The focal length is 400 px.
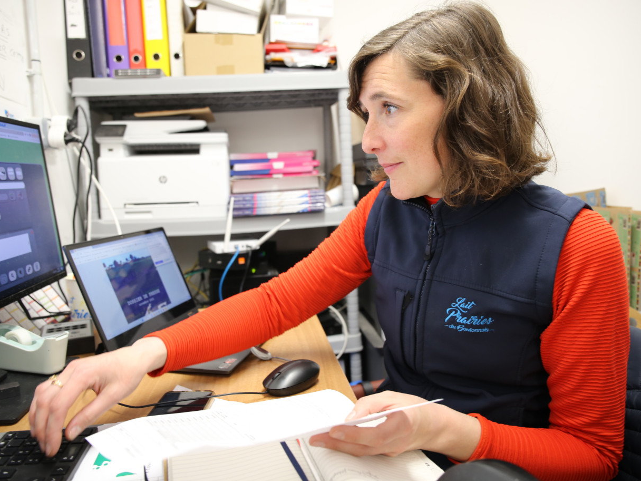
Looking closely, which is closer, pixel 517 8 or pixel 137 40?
pixel 137 40

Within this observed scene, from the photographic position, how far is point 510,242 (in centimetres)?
65

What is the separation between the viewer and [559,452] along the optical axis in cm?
56

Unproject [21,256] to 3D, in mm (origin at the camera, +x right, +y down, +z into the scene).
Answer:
(-550, 29, 736)

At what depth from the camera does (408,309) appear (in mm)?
720

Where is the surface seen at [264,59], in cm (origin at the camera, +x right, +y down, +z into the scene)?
(-20, -63, 141)

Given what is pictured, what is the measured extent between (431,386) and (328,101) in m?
1.30

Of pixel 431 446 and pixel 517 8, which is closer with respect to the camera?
pixel 431 446

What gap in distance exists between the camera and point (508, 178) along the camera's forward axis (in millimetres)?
660

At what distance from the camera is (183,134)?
1340mm

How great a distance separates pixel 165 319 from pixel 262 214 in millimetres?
517

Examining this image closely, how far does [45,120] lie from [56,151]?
0.35ft

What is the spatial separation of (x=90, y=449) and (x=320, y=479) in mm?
299

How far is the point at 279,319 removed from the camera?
84 cm

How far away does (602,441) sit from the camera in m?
0.58

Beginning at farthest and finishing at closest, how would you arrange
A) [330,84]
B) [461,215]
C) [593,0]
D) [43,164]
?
[593,0], [330,84], [43,164], [461,215]

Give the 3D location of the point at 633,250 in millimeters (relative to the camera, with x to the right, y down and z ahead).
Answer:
(1206, 39, 1548)

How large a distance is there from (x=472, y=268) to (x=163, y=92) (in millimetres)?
1097

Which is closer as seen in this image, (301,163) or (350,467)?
(350,467)

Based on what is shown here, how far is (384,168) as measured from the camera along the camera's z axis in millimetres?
768

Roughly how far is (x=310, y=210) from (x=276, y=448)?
91 centimetres

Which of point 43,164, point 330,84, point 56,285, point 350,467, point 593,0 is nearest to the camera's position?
point 350,467

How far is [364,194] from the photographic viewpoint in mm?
1682
